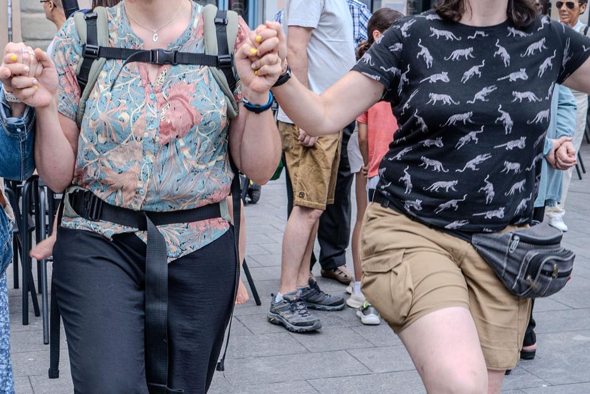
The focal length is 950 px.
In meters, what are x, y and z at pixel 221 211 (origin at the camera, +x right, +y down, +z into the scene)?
(-0.21, 0.04, 2.74)

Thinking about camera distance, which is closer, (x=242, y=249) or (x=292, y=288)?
(x=242, y=249)

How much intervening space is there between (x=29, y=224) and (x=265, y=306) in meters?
1.60

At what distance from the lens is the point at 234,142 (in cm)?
273

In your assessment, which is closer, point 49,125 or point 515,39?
point 49,125

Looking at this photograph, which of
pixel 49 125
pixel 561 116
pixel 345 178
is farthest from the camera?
pixel 345 178

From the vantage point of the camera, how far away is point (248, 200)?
9.49 meters

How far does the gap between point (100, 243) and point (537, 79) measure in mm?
1374

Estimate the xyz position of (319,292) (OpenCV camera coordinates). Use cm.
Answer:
(15, 62, 622)

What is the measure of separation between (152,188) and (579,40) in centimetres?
140

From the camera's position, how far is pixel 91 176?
8.52 ft

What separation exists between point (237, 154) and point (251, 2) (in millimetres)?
14848

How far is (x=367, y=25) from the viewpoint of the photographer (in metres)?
7.02

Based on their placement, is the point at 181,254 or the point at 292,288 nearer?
the point at 181,254

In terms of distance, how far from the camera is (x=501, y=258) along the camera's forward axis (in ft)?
9.50

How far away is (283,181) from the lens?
38.1 feet

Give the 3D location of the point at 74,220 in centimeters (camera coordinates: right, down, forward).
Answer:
(-62, 7, 263)

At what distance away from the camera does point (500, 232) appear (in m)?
2.98

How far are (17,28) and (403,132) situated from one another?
12.6 m

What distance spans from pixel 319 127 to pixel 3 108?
920 millimetres

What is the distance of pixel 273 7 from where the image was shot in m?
17.3

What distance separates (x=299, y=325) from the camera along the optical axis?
5.58 metres

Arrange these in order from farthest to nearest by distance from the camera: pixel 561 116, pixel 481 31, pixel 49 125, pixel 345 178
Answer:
pixel 345 178
pixel 561 116
pixel 481 31
pixel 49 125
